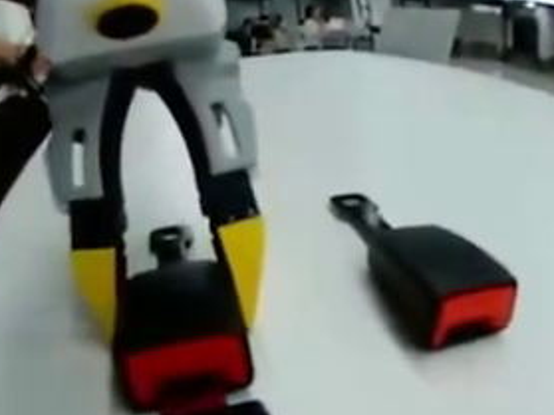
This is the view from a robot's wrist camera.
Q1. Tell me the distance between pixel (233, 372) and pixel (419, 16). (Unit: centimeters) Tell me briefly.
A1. distance from pixel (233, 372) to pixel (419, 16) is roughly 167.1 cm

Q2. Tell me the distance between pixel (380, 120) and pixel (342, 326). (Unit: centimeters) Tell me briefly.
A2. distance from pixel (380, 120) to pixel (342, 326) is roughly 41.2 cm

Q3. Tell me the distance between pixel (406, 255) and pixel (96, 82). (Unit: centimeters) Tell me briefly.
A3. distance from pixel (406, 255) to pixel (96, 82) is roughly 15.8 cm

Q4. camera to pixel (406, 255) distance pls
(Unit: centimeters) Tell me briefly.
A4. Measured from the camera, pixel (406, 255) is 18.6 cm away.

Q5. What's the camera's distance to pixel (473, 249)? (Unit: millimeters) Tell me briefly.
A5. The camera is separated from pixel (473, 249) by 186 mm.

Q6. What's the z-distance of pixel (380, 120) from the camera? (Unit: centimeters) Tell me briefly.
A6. The camera sees pixel (380, 120) at a depth of 54.2 cm.

